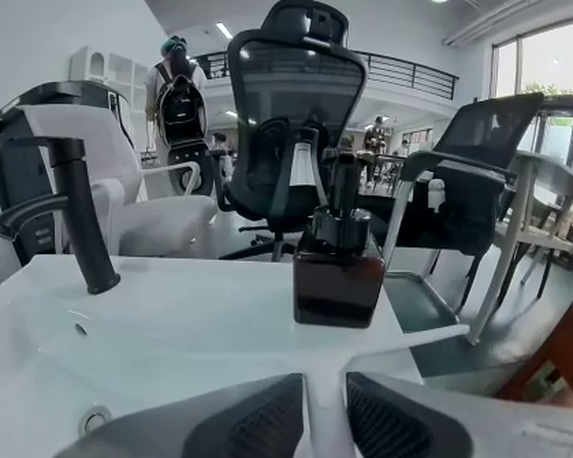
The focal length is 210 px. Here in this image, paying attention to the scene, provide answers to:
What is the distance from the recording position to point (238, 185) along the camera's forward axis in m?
0.758

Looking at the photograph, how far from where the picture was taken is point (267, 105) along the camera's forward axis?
675mm

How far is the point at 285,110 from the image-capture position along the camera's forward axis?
69.6 centimetres

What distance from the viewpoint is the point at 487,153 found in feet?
1.539

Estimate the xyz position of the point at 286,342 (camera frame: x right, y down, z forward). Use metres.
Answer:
(-0.002, 0.080, 0.133)

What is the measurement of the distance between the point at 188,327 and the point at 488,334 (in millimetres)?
1101

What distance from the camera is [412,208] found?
2.482 ft

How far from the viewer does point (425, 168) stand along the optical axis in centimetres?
40.7

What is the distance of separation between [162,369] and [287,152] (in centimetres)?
71.5

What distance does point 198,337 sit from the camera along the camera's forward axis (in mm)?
150

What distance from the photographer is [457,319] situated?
2.104 ft

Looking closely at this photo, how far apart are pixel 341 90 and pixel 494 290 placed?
0.914m

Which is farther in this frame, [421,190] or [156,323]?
[421,190]

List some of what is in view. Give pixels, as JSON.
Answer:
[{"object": "blade", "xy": [430, 339]}]

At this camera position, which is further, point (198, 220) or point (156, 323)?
point (198, 220)

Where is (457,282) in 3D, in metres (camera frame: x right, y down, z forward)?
(1.020, 0.287, 0.957)

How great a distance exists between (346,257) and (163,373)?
0.155m
